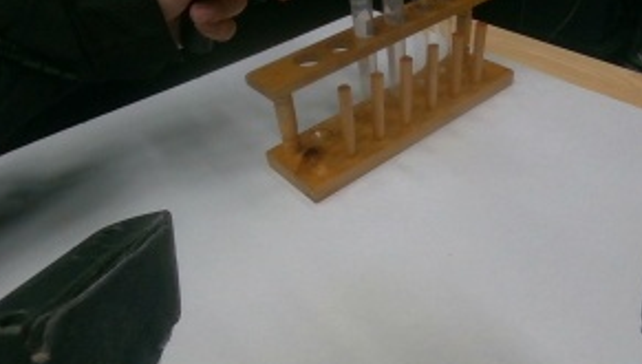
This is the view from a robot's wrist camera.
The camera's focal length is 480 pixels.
The range from the camera to point 636,199 is 13 in.
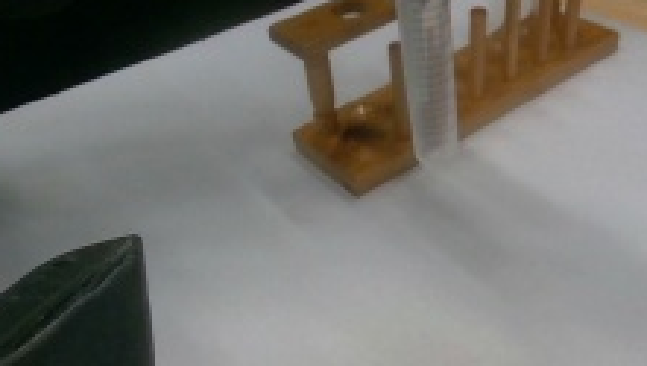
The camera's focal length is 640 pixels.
The range from the camera to point 469,171 is 15 in.
